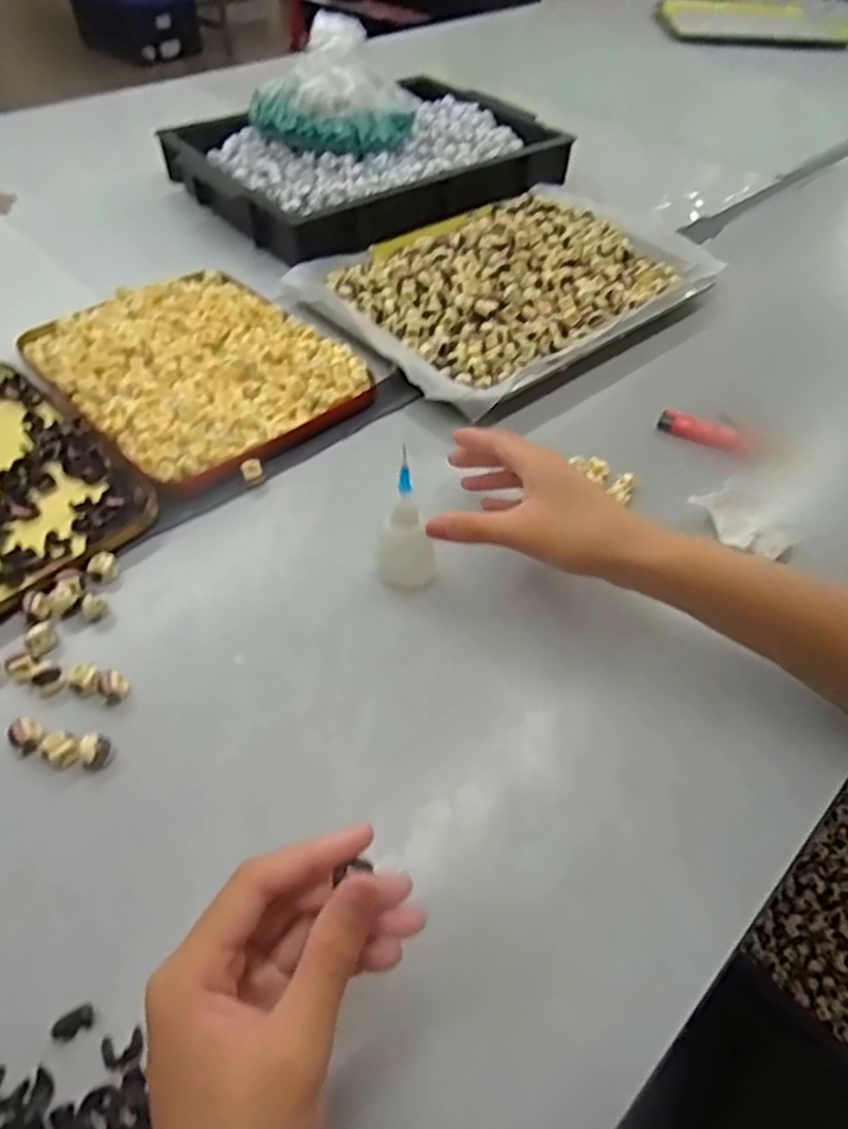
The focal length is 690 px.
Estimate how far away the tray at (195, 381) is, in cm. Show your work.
Opposite edges: (18, 340), (372, 394)
True span ≈ 28.8 cm
Span in pixels = √((372 − 18)² + (394 − 340)²) = 358 px
Distance from the camera = focal length × true span / span in pixels = 690 × 28.8 / 358 = 55.5 cm
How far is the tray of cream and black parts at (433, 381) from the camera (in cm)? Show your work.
Opposite edges: (283, 284), (722, 265)
True span ≈ 41.6 cm
Span in pixels = √((722 − 283)² + (284 − 265)²) = 439 px
Distance from the camera = focal length × true span / span in pixels = 690 × 41.6 / 439 = 65.4 cm
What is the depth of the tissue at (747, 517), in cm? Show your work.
Opposite edges: (694, 495), (785, 561)
True span ≈ 7.7 cm
Span in pixels = √((785 − 694)² + (561 − 495)²) = 112 px
Distance from the camera = focal length × true span / span in pixels = 690 × 7.7 / 112 = 47.4 cm
